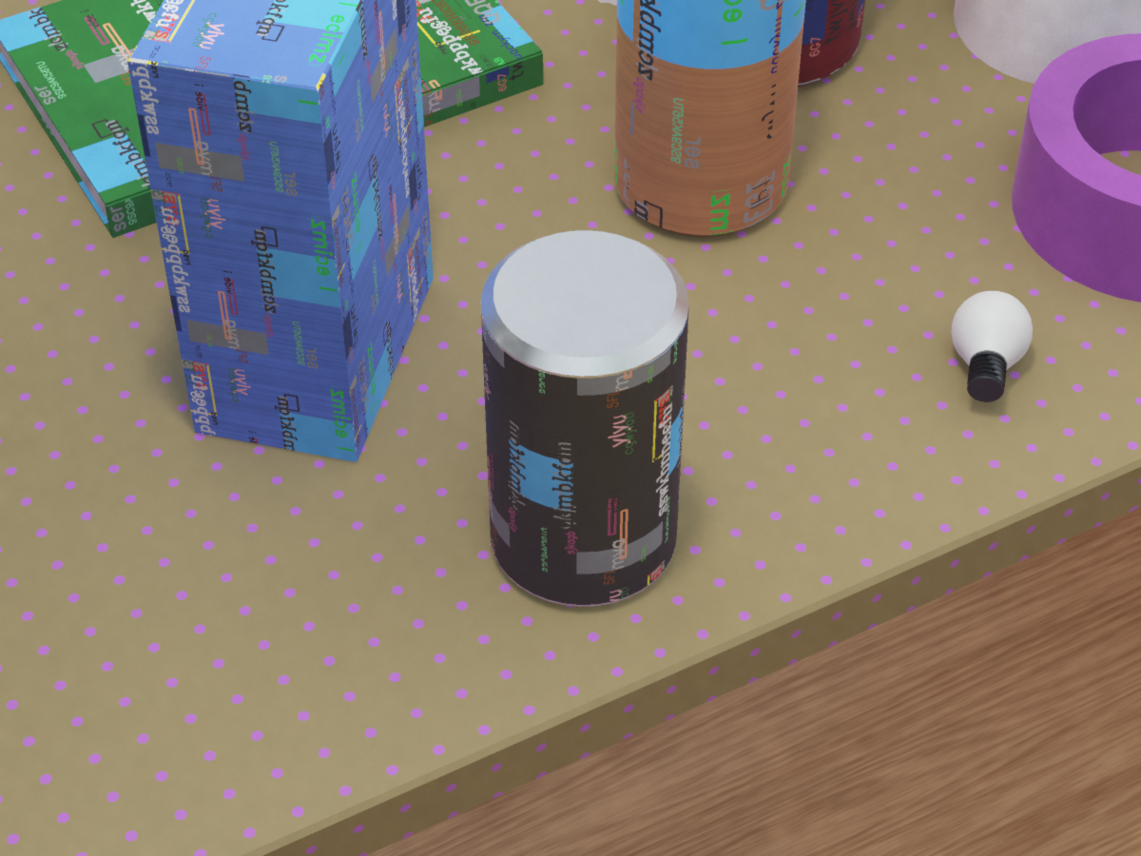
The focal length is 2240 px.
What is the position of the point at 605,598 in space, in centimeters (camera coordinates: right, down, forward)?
(1.2, 5.9, 77.0)

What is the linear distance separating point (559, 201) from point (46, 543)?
0.258 meters

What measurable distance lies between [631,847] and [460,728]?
812 mm

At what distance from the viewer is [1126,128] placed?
93.3 cm

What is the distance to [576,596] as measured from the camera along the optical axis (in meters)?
0.768

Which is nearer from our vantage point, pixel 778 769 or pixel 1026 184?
pixel 1026 184

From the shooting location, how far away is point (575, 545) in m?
0.748

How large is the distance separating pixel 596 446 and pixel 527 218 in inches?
8.77

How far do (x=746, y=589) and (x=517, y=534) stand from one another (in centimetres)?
8.6

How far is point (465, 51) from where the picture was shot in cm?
95.9

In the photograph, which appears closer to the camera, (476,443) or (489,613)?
(489,613)

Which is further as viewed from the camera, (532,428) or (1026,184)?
(1026,184)

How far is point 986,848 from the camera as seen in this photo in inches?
60.18

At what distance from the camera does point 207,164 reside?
730 mm

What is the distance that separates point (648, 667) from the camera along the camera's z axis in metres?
0.759

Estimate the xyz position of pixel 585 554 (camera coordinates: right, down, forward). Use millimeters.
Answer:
(5, 43, 752)

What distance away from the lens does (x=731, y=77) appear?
2.758 ft

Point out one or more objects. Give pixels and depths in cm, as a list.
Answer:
- bulb (991,340): 83.2 cm
- can (584,415): 70.1 cm
